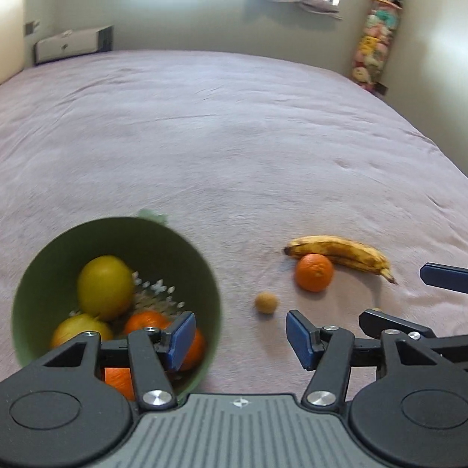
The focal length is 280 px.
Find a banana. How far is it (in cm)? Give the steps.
Position in the image: (341, 251)
Endpoints: (340, 264), (347, 239)
Span in pixels = sqrt((347 - 340)^2 + (264 - 239)^2) = 26 px
Physical span ≈ 3.5 cm
Depth = focal length * physical span / span in pixels = 280 * 3.5 / 26 = 37.7 cm
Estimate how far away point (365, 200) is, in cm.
48.6
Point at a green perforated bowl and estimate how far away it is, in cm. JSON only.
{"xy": [154, 251], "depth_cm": 28.4}
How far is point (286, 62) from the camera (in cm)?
129.3
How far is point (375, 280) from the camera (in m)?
0.364
